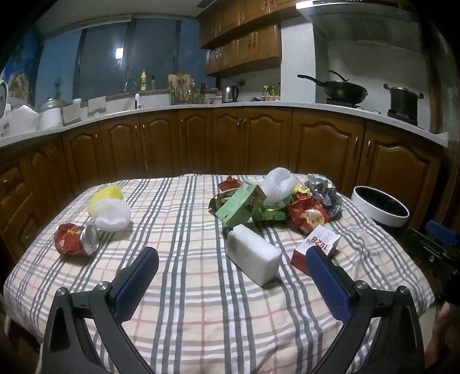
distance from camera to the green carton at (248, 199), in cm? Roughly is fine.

I'd say 32 centimetres.

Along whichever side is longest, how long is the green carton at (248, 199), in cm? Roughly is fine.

10 centimetres end to end.

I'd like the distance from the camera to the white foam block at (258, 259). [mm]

I'd estimate 222 millimetres.

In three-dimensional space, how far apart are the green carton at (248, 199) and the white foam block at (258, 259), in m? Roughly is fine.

Somewhere around 0.13 metres.

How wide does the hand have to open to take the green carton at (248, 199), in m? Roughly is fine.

Probably around 0.05 metres.

